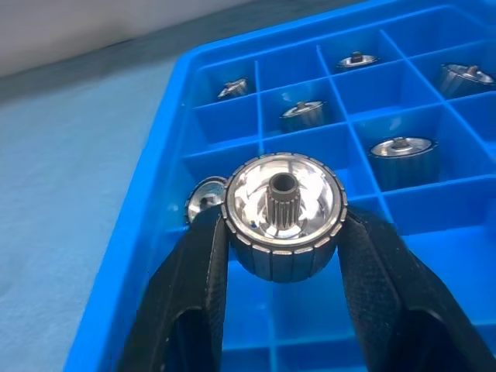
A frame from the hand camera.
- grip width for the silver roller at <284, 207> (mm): 36
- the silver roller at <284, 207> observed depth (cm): 8.7
